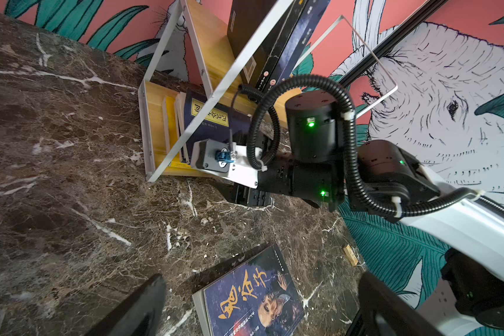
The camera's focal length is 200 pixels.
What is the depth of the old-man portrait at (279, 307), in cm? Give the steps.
Real size ≈ 9.7 cm
Opposite edges: (268, 327), (294, 285)
Apparent size = √((294 - 268)² + (327 - 285)²) = 49 px
Distance = focal length × real size / apparent size = 200 × 9.7 / 49 = 39.6 cm
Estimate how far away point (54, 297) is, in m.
0.214
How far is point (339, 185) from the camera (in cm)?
23.7
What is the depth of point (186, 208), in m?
0.367
